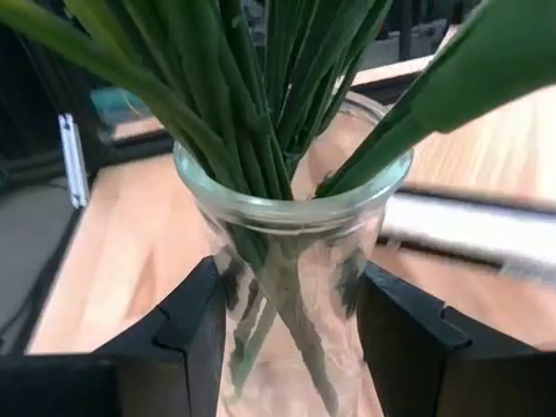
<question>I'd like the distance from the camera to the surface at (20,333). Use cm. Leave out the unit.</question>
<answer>38.9</answer>
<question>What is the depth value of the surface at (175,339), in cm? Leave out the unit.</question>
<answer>6.1</answer>
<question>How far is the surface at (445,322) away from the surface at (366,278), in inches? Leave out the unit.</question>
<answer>1.0</answer>
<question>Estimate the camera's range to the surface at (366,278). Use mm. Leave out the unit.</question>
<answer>92</answer>
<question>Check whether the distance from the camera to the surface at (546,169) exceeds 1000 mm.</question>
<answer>No.</answer>
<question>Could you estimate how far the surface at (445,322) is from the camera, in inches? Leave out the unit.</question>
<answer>2.7</answer>
